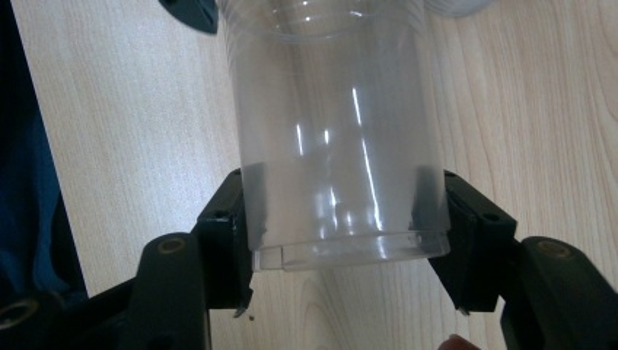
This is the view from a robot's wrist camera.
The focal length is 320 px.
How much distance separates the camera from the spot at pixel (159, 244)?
The camera is 69 mm from the spot at pixel (159, 244).
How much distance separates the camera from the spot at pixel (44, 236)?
The camera is 230 mm from the spot at pixel (44, 236).
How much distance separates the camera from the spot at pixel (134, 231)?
The camera is 182 mm from the spot at pixel (134, 231).
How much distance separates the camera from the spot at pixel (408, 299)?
The camera is 204 mm from the spot at pixel (408, 299).
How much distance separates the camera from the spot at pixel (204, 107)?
The camera is 179 mm from the spot at pixel (204, 107).
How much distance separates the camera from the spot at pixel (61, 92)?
The camera is 170 mm from the spot at pixel (61, 92).
